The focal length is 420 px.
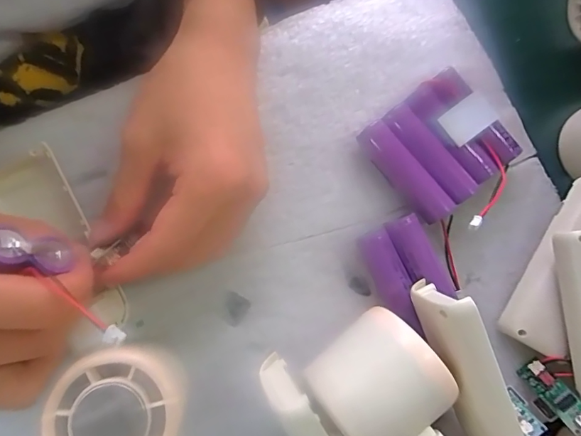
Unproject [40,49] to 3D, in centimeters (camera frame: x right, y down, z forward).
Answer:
(-17.2, -11.5, 27.5)

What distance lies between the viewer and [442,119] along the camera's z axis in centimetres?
24.8

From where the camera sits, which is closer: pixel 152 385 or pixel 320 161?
pixel 152 385

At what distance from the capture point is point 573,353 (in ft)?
0.773

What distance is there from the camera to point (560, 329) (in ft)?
0.777

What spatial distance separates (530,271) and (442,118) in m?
0.100

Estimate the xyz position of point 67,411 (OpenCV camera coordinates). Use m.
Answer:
(-0.092, 0.080, 0.169)

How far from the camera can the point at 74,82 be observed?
0.971 feet

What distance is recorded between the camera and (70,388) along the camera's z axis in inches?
6.72

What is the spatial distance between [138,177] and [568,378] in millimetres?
248

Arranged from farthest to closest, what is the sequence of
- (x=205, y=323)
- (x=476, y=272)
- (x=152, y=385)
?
(x=476, y=272) → (x=205, y=323) → (x=152, y=385)

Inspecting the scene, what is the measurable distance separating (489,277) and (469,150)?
0.076 m

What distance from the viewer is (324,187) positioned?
24.9 cm

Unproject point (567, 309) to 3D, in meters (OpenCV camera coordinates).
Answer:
(0.148, 0.049, 0.235)

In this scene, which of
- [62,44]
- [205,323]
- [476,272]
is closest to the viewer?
[205,323]

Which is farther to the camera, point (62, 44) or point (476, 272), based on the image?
point (62, 44)

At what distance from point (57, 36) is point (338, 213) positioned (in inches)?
9.10

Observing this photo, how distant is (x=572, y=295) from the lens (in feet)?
0.767

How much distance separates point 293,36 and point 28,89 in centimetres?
18.5

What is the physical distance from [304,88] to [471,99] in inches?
3.79

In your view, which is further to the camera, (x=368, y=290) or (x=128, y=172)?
(x=368, y=290)

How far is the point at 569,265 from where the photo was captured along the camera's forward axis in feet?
0.763

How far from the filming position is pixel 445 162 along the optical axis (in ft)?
0.800
